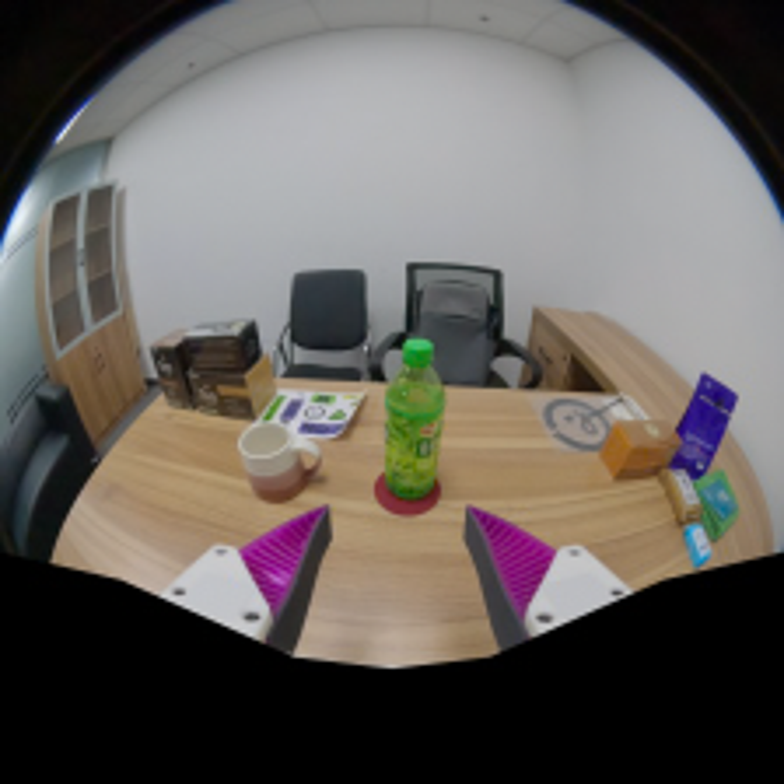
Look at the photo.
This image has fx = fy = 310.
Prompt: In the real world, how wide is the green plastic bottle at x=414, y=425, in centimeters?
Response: Probably around 6 cm.

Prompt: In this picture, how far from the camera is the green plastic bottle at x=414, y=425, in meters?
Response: Roughly 0.32 m.

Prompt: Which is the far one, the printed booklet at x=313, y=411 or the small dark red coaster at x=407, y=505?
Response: The printed booklet.

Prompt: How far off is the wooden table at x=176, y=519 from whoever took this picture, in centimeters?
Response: Around 31 cm.

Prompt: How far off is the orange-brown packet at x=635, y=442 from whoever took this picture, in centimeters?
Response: The depth is 35 cm.

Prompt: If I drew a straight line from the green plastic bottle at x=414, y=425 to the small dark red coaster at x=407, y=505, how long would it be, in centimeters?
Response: About 12 cm.

